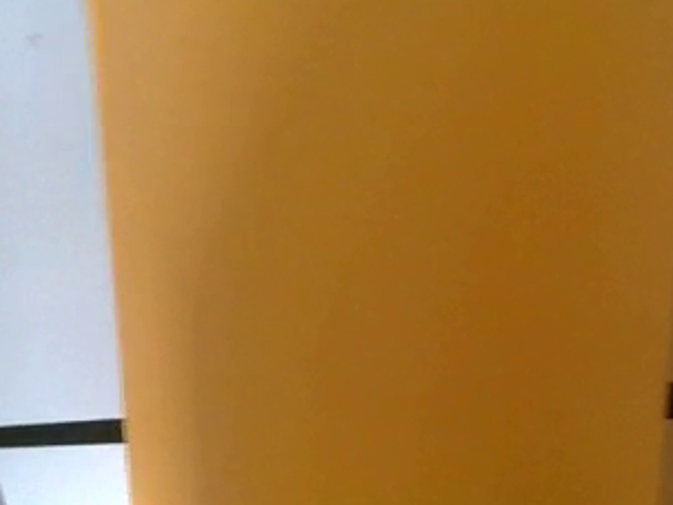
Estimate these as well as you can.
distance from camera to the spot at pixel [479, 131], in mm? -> 71 mm
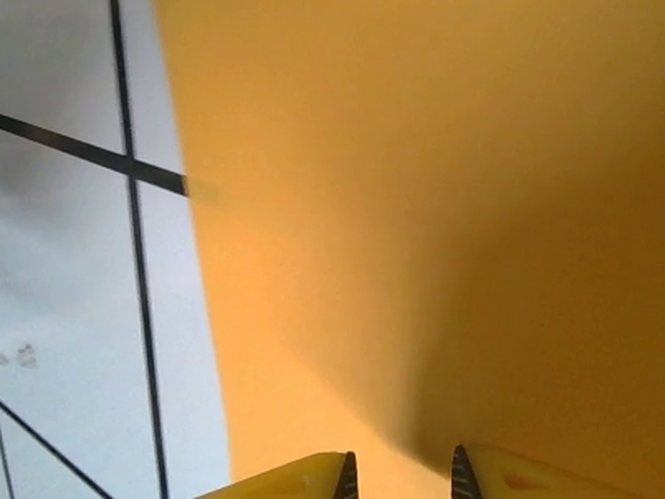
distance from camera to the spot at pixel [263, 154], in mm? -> 104 mm
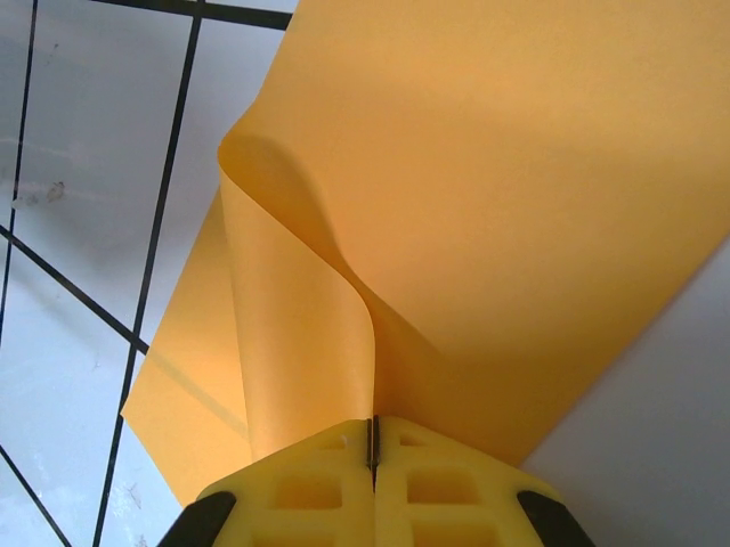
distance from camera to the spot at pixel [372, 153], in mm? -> 93 mm
